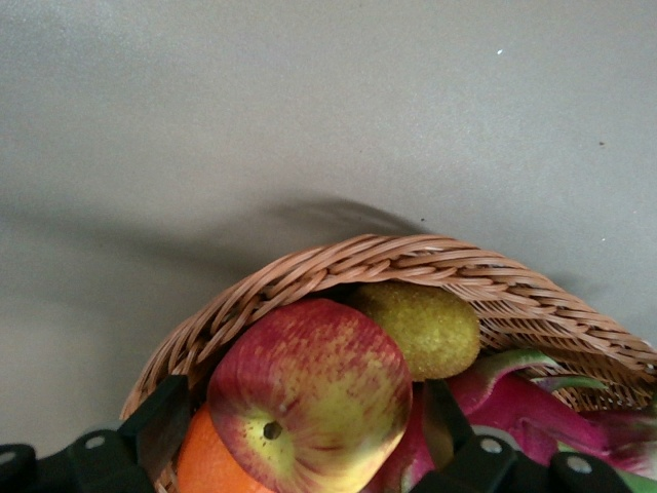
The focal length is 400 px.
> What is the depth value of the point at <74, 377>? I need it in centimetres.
22.6 centimetres.
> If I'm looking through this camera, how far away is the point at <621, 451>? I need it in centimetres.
18.1 centimetres.
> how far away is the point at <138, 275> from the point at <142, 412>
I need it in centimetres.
10.7 centimetres.
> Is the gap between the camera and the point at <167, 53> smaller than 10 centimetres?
Nope.
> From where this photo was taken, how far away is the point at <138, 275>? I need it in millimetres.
212 millimetres.
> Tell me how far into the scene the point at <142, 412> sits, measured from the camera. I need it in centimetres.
12.2 centimetres.
